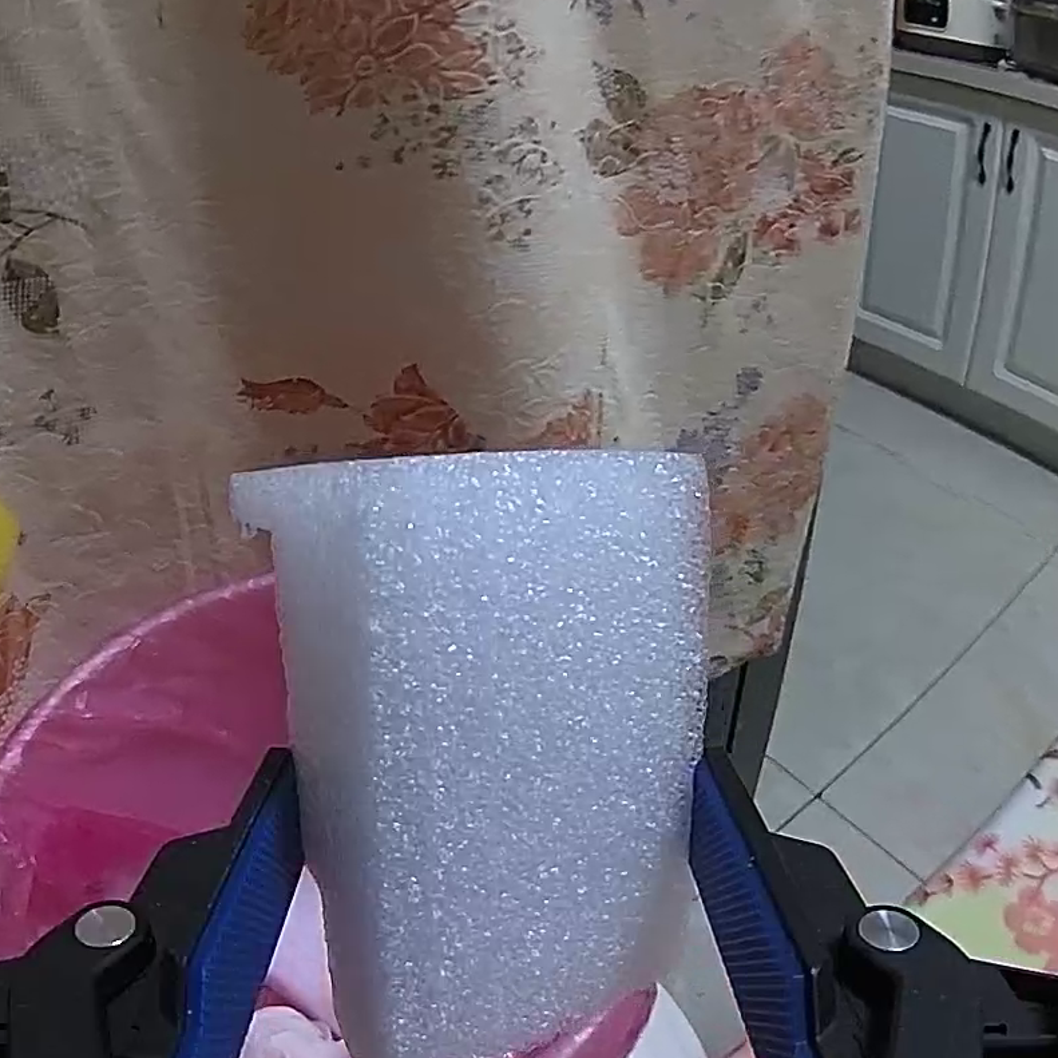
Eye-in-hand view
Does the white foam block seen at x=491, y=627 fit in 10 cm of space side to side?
Yes
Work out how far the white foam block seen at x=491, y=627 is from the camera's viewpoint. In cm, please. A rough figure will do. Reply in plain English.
Measured from the camera, the white foam block seen at x=491, y=627 is 9 cm away.
